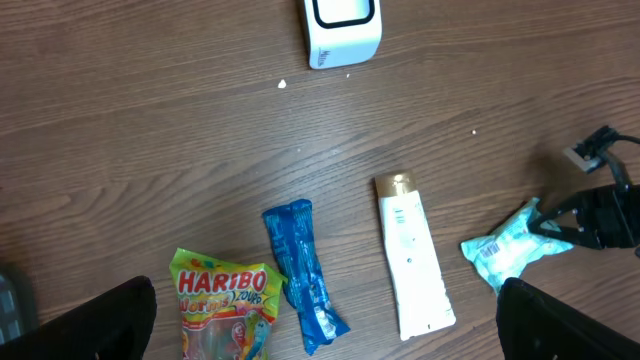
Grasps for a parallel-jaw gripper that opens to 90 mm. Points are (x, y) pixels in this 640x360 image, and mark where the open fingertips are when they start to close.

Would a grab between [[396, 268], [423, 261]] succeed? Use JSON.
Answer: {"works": false, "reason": "too_narrow"}

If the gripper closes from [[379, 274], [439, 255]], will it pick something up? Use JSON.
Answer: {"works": true}

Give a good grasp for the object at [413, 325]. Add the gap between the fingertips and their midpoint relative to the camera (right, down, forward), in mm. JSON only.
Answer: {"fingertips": [[375, 255], [434, 240]], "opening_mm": 83, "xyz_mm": [110, 87, 423]}

